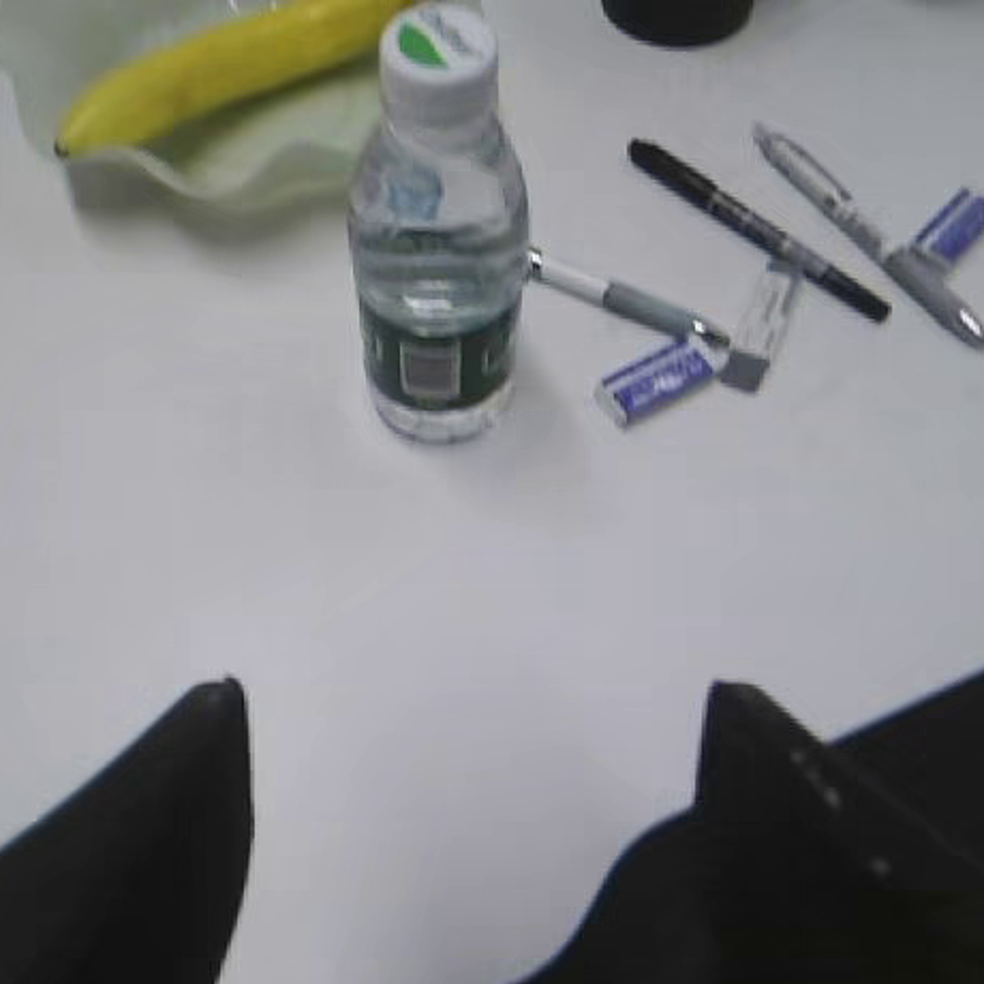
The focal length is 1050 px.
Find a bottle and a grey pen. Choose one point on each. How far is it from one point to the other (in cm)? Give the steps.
Bottle: at (439, 197), depth ≈ 30.5 cm
Grey pen: at (905, 266), depth ≈ 44.5 cm
Offset across the image ≈ 19.5 cm
Depth offset = 44.5 - 30.5 = 14.0 cm
Distance = √(offset across the image² + depth offset²) = √(19.5² + 14.0²) = 24.0 cm
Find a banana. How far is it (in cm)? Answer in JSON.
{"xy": [240, 58], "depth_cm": 47.2}
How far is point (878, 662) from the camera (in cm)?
37.0
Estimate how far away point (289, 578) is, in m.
0.386
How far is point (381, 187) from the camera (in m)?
0.309
